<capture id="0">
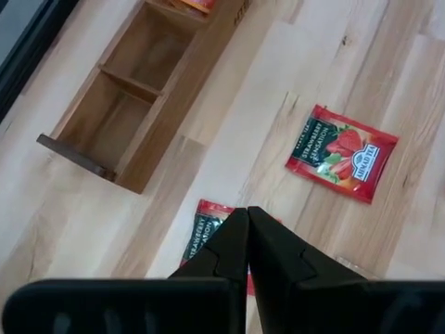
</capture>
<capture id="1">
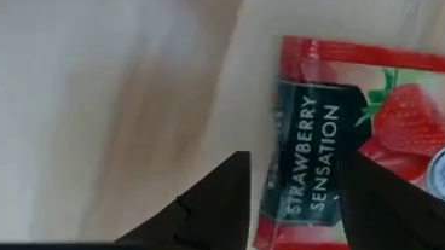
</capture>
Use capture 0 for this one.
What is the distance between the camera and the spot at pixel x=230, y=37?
Maybe 30.8 cm.
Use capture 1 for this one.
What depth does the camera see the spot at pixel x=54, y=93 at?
Looks like 11.7 cm.
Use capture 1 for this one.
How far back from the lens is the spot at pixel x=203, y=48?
That's 11.0 cm.
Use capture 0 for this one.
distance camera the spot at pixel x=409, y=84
It's 26.9 cm away.
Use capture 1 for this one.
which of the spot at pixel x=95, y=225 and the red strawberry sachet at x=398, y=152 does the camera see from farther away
The spot at pixel x=95, y=225 is the farther one.
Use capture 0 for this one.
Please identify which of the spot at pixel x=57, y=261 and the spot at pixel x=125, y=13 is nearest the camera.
That would be the spot at pixel x=57, y=261.
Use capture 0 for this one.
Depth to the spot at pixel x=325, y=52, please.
I'd say 28.9 cm.
